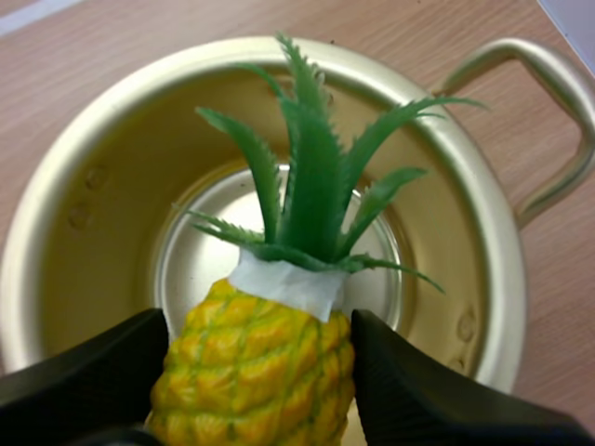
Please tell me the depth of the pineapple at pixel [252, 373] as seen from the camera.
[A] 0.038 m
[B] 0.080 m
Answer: B
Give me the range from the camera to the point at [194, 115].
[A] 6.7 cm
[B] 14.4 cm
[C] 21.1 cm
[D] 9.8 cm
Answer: B
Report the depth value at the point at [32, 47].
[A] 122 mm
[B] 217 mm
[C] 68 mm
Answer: B
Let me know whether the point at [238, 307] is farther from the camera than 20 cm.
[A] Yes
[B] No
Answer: B
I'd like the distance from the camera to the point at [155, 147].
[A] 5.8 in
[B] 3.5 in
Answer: A
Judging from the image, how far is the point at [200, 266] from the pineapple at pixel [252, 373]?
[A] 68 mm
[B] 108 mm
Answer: B
